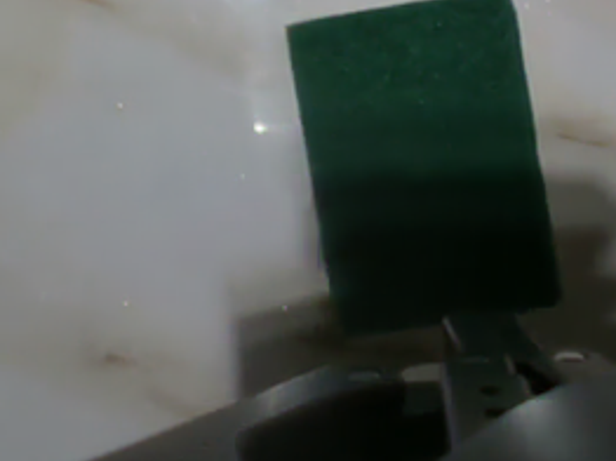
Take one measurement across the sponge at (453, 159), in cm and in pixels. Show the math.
Real size ≈ 6.8 cm
Edge pixels: (313, 182), (533, 146)
Size in the image = √((533 − 313)² + (182 − 146)²) = 223 px
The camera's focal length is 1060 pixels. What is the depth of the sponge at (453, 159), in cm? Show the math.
Distance = focal length × real size ÷ size in the image = 1060 × 6.8 ÷ 223 = 32.3 cm
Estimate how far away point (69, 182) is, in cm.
35.6
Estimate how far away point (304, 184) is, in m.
0.35
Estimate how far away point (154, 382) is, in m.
0.36
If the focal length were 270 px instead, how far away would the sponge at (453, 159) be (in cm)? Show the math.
Distance = focal length × real size ÷ size in the image = 270 × 6.8 ÷ 223 = 8.2 cm
